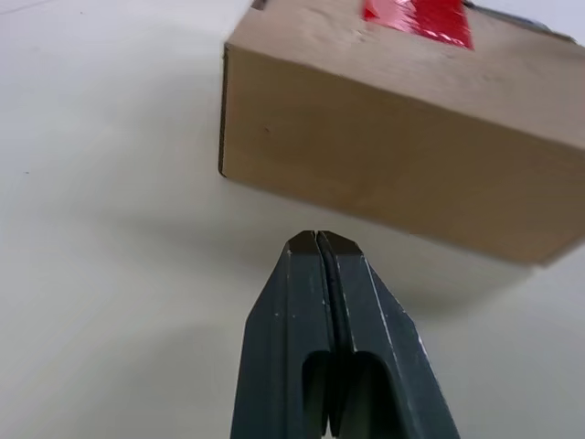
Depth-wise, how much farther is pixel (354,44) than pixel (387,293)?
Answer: 5 centimeters
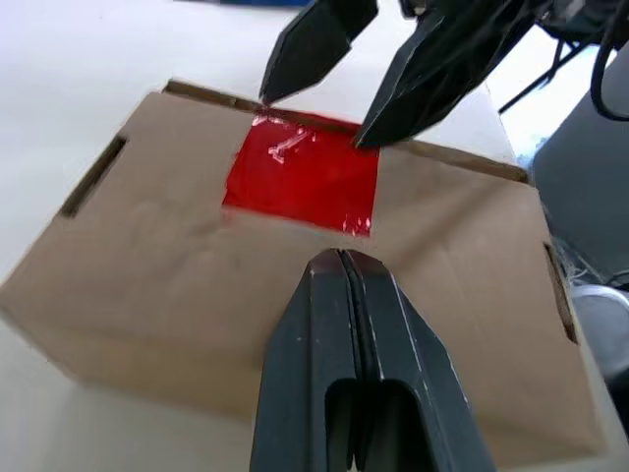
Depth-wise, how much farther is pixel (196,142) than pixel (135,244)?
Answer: 3 centimeters
